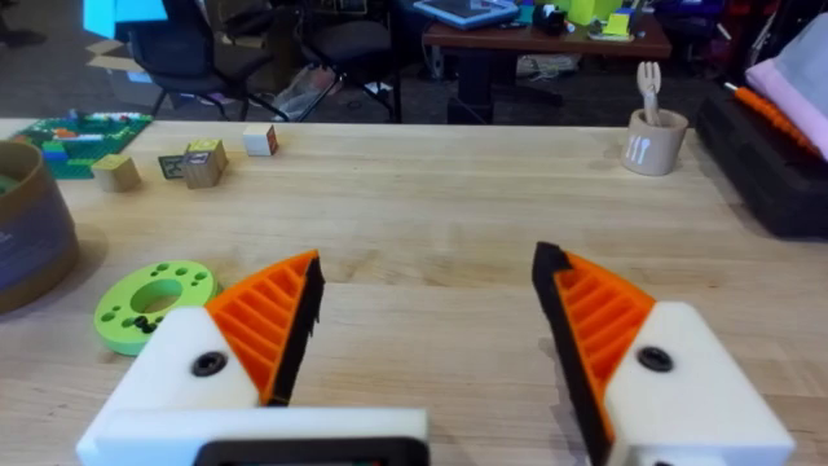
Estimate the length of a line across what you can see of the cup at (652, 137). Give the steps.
Physical span ≈ 7.9 cm
Endpoints: (641, 174), (662, 110)
Apparent span = √((662 - 641)² + (174 - 110)²) = 67 px
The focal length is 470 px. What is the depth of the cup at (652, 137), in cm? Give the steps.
Distance = focal length · physical span / apparent span = 470 · 7.9 / 67 = 55.4 cm
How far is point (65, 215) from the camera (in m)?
0.42
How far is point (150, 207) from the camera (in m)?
0.52
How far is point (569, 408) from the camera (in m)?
0.32
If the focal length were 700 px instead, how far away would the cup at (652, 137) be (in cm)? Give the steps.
Distance = focal length · physical span / apparent span = 700 · 7.9 / 67 = 82.5 cm
